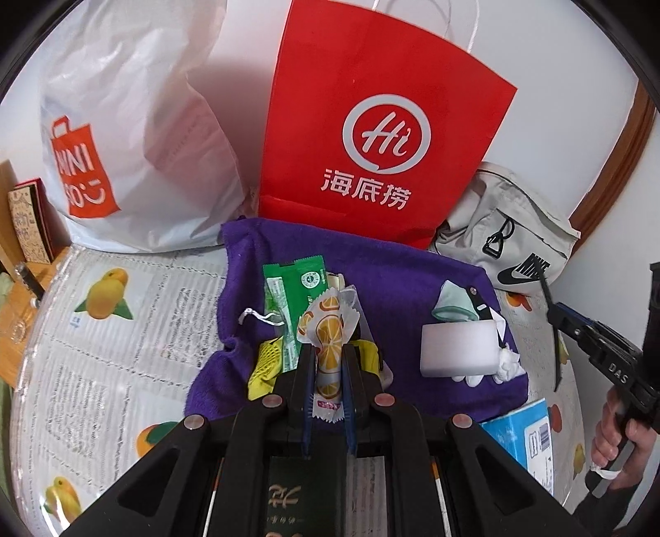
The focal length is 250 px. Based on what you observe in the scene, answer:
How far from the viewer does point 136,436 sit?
138 millimetres

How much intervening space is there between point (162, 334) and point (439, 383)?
0.283 m

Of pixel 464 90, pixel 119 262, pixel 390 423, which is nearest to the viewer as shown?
pixel 390 423

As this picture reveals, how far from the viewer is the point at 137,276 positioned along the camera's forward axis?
221mm

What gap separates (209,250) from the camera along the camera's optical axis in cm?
26.8

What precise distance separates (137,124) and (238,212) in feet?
0.553

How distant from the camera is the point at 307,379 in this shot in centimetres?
8.8

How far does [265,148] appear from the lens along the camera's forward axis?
22.1 cm

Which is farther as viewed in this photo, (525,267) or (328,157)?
(525,267)

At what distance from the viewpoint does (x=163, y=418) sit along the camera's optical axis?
0.516 ft

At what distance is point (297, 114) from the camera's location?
0.625 ft

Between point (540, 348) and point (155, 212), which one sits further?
point (540, 348)

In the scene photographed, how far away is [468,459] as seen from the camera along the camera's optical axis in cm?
4.7

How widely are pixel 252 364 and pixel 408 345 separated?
0.164 meters

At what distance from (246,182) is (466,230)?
304 mm

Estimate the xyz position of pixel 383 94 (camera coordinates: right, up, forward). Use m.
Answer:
(0.050, 0.168, 0.170)

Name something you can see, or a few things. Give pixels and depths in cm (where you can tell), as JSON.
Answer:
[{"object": "bed", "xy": [103, 339]}, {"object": "purple towel", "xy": [392, 264], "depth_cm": 31.0}, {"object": "white sponge block", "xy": [458, 349], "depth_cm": 21.4}, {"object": "green sachet", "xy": [295, 285], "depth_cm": 21.5}, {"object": "orange-slice snack packet", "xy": [328, 331], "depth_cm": 11.9}, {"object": "yellow pouch", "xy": [266, 364], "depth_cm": 18.3}]

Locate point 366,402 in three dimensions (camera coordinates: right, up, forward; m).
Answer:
(0.013, -0.037, 0.075)
